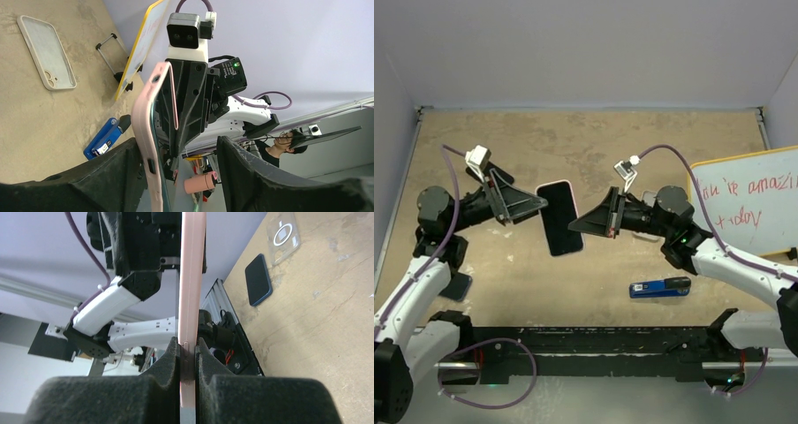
<question>How far does pixel (x=43, y=162) lie from the point of view of this shot?</question>
<answer>32.3 cm</answer>
<question>depth of the pink case at (x=147, y=132)</question>
<answer>11.8 cm</answer>
<question>What is the true 3D distance from the pink case at (x=147, y=132) to pixel (x=43, y=162)?</question>
<answer>31.6 cm</answer>
<question>Between the pale spare case at (x=46, y=53) and pixel (x=170, y=52), how far is it?</question>
<answer>30.3 cm</answer>
<question>Determine whether pixel (x=262, y=94) or the pale spare case at (x=46, y=53) is closer to the camera.</question>
<answer>the pale spare case at (x=46, y=53)</answer>
<question>Measure pixel (x=300, y=18) to pixel (x=88, y=153), straight line.</question>
<answer>79.5 cm</answer>
<question>Depth check: which is nearer the camera, pixel (x=88, y=153) or pixel (x=320, y=85)?</question>
<answer>pixel (x=88, y=153)</answer>
<question>the depth at pixel (x=363, y=49)?</question>
<answer>70.5 cm</answer>
